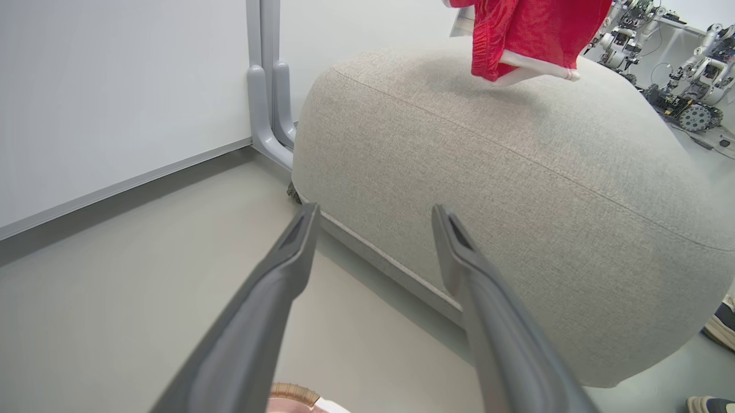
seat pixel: (516, 171)
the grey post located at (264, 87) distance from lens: 591 mm
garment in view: yes
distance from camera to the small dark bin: not in this picture
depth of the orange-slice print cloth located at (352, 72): no orange-slice print cloth visible
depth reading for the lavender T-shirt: not found
